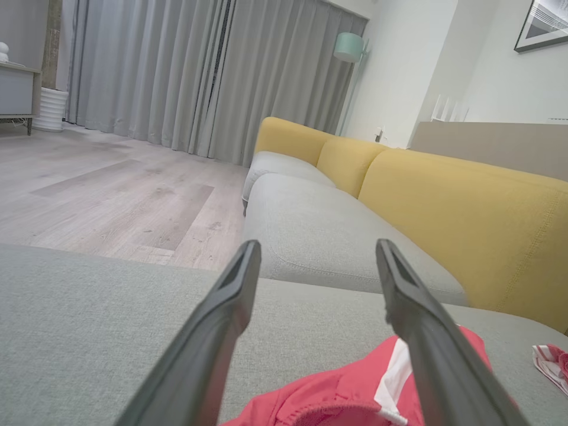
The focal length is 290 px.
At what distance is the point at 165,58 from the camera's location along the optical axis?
3296 mm

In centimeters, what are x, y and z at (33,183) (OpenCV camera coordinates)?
(-123.1, -14.3, 152.2)

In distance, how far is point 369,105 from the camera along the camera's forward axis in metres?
2.717

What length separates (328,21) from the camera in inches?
131.77

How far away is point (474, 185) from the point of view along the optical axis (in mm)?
841

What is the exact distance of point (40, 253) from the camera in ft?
1.271

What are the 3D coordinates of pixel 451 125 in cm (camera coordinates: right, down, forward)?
(90.7, -47.9, 148.8)

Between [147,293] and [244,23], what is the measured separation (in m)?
3.660

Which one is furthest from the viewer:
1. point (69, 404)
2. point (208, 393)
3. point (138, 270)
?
point (138, 270)

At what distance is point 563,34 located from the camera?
118.0 centimetres

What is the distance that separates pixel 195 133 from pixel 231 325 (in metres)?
3.716

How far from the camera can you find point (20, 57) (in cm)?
252.0

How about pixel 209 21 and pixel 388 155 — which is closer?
pixel 388 155

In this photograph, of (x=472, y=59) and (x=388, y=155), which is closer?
(x=388, y=155)

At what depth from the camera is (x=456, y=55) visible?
5.670ft

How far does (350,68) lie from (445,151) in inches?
97.18

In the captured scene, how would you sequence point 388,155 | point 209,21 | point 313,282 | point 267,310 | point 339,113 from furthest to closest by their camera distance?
point 339,113 > point 209,21 > point 388,155 > point 313,282 > point 267,310

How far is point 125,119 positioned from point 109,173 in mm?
1731

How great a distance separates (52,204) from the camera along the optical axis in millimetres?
1353

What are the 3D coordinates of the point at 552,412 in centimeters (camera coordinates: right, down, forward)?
(29.9, 22.3, 26.9)

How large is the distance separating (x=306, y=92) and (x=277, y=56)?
505 millimetres

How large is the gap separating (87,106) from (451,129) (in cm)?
357.7

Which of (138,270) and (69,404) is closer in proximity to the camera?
(69,404)
